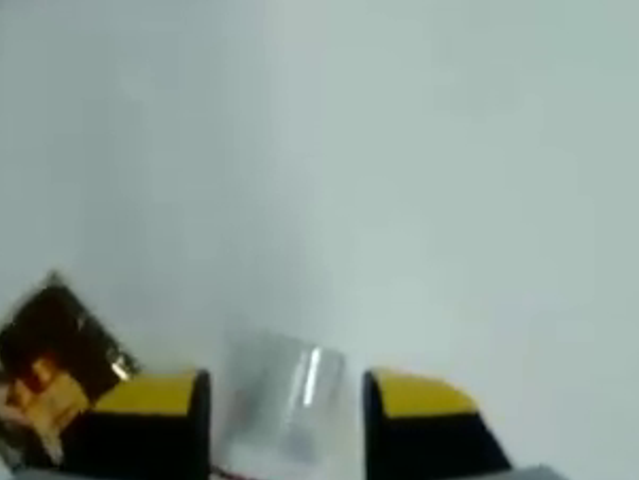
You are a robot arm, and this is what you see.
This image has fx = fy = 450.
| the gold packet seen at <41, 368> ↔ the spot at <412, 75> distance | 19.4 cm |
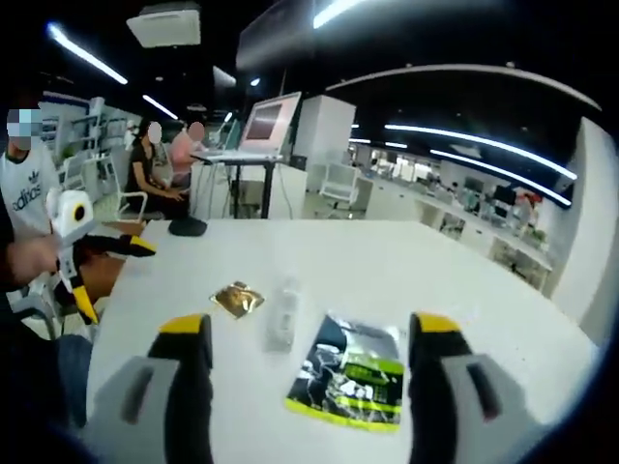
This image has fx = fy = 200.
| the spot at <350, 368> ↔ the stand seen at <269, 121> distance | 78.4 cm |
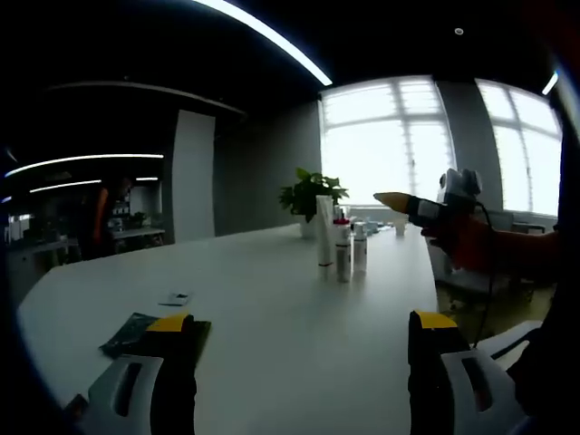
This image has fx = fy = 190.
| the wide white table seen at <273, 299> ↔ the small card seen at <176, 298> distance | 20.2 cm |
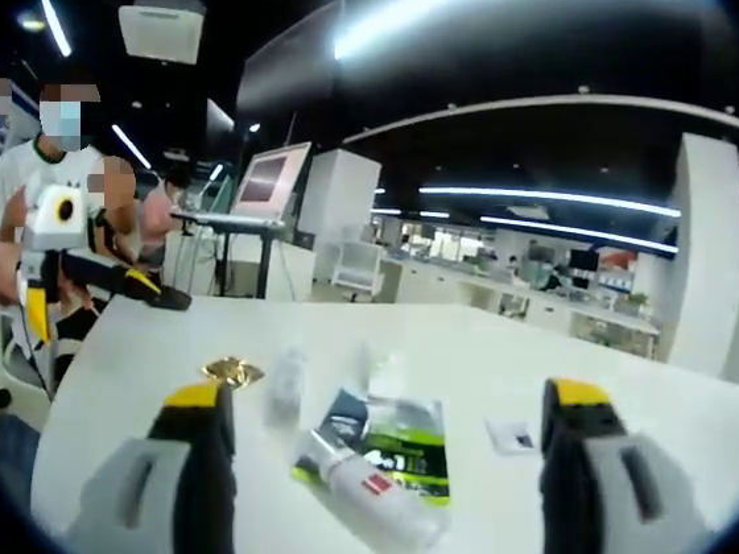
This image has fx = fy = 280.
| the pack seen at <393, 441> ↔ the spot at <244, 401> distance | 15.1 cm |
